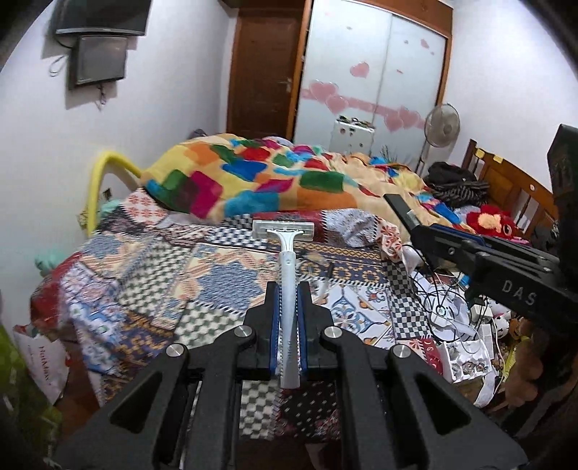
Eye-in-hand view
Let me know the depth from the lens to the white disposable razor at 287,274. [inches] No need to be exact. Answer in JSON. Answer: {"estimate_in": 5}
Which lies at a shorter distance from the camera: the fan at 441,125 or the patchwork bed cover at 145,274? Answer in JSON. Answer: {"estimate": "patchwork bed cover"}
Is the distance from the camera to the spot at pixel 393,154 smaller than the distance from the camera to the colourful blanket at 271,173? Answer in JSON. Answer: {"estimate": false}
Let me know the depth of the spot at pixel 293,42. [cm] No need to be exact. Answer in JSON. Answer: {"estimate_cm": 191}
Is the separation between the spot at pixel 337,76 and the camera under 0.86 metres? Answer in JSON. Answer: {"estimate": false}
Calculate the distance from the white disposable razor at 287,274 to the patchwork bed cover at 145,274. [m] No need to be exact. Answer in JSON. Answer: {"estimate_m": 0.43}
